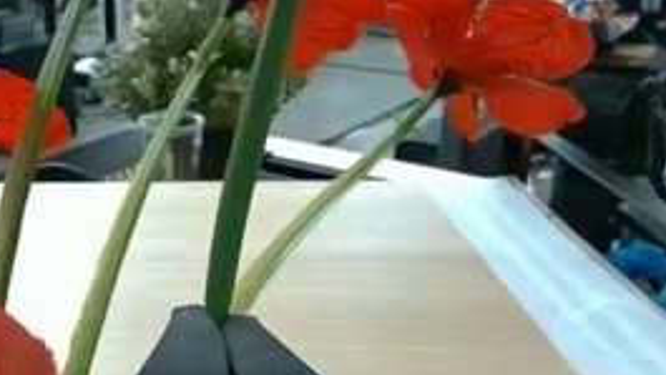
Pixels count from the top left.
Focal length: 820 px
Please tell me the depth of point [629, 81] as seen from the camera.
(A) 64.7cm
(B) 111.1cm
(A) 64.7cm

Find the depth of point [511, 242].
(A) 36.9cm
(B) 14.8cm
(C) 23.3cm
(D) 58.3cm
(A) 36.9cm

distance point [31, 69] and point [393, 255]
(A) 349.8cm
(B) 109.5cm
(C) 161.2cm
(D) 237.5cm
(A) 349.8cm

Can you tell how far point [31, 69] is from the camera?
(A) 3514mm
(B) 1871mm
(A) 3514mm

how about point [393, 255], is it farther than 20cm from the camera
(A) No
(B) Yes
(B) Yes

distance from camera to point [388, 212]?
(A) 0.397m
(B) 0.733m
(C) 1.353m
(A) 0.397m

